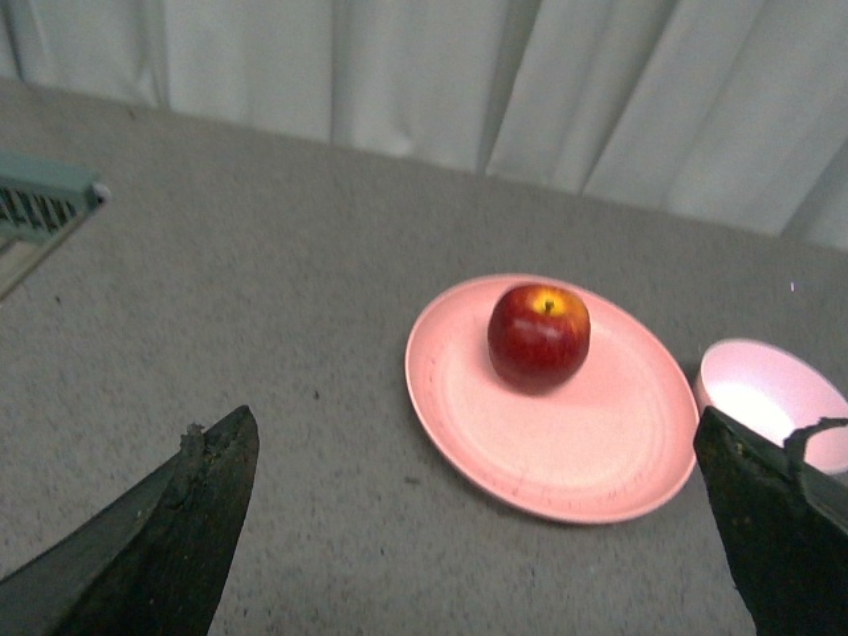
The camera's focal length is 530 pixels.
Give the sideways, vertical and forward/back distances from the fingertips to the plate at [592, 451]. (in millimetres) Use signs: + is right and up and forward.
Answer:
(114, -205, 208)
how far from the apple at [539, 325] are the gripper tips right now
(in millimetres)
Answer:
275
How far off is the bowl at [751, 380] from the hand's fingertips in millimetres?
Answer:
435
